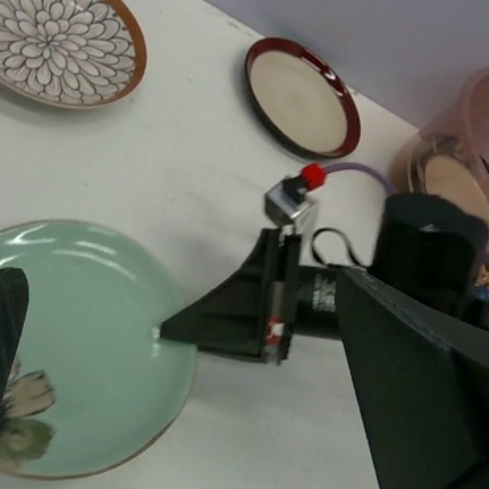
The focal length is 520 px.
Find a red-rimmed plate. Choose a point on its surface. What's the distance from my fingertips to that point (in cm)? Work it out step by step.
Where the fingertips would meet: at (179, 279), depth ≈ 14.9 cm
Red-rimmed plate: at (300, 99), depth ≈ 72.4 cm
Forward = object depth - fingertip depth = 72.4 - 14.9 = 57.5 cm
Right of the fingertips ≈ 14.7 cm
Down from the fingertips ≈ -18.8 cm
Straight-line distance = √(forward² + right² + down²) = √(57.5² + 14.7² + (-18.8)²) = 62.3 cm
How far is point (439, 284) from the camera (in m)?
0.336
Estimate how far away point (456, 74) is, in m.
0.781
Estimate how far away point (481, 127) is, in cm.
81.7
